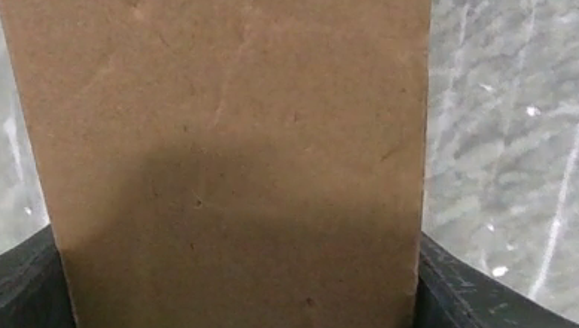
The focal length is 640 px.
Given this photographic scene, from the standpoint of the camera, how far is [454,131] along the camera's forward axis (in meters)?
0.341

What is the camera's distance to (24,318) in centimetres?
9.4

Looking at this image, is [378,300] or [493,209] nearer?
[378,300]

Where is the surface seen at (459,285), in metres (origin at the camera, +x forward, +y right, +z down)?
(0.099, 0.026, 0.018)

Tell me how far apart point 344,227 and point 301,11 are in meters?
0.034

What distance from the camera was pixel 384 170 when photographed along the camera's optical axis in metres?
0.095

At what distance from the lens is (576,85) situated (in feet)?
1.103

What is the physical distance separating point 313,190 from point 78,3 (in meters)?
0.043

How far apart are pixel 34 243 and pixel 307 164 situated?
5.2cm

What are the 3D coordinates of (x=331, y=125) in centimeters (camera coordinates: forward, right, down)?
(9.2, 0.6, -0.6)

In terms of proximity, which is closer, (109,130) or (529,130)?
(109,130)

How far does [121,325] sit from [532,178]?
290 millimetres

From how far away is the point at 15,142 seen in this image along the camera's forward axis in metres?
0.327

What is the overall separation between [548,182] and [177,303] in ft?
0.964

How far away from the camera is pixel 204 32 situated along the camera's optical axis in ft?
0.288

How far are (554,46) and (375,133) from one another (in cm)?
27.1

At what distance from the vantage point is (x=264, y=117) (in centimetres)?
9.2

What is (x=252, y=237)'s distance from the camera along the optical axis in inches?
3.97

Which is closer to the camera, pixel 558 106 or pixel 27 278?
pixel 27 278

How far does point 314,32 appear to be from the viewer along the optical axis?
87mm

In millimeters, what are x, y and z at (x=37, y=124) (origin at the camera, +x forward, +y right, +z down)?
(96, -38, -6)

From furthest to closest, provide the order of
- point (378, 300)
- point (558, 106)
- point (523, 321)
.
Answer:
point (558, 106)
point (378, 300)
point (523, 321)

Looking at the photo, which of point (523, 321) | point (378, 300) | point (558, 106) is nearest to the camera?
point (523, 321)
